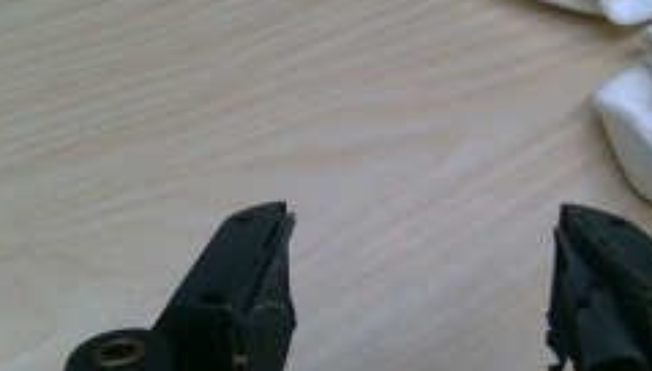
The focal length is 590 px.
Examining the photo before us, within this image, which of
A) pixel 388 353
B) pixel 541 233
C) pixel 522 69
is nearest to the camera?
pixel 388 353

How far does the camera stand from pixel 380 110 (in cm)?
19.4

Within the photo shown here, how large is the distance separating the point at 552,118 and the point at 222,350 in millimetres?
157

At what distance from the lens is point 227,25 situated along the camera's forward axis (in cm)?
22.0

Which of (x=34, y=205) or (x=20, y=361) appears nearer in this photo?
(x=20, y=361)

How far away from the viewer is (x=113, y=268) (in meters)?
0.157

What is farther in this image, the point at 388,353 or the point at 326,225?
the point at 326,225

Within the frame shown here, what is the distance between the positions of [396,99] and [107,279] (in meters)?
0.104

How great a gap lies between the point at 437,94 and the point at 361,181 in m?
0.046

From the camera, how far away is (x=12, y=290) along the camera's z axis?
6.04 inches

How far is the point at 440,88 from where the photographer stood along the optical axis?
200 mm

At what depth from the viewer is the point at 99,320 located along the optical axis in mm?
148

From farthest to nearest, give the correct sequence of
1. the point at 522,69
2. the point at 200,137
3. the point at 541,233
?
the point at 522,69
the point at 200,137
the point at 541,233

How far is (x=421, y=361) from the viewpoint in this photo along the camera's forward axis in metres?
0.140

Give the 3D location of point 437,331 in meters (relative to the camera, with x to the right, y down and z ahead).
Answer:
(0.028, 0.037, 0.145)

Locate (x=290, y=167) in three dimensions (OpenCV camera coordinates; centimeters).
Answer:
(-1.0, -0.5, 17.8)

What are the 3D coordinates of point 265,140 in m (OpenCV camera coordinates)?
(-0.018, -0.014, 0.186)

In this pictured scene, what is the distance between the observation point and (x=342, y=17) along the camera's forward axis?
0.224 meters

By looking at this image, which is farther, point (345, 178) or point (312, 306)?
point (345, 178)

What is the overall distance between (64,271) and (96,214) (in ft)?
0.062

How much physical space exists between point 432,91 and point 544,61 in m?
0.046

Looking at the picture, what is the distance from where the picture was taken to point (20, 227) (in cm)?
16.5

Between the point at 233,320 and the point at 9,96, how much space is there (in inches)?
6.41
